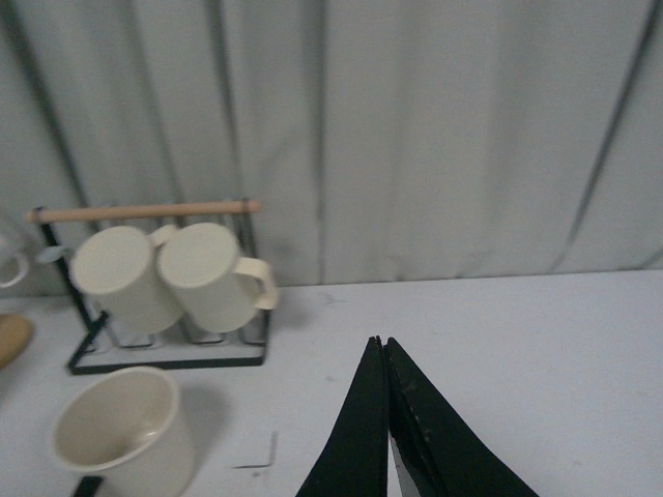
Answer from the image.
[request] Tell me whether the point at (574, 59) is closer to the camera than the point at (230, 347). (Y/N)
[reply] Y
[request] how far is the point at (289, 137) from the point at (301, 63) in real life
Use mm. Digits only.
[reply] 77
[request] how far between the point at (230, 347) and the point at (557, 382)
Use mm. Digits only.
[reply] 374
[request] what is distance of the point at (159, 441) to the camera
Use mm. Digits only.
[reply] 303
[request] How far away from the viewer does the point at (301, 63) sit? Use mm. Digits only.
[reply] 416
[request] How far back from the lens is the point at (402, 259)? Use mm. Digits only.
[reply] 574
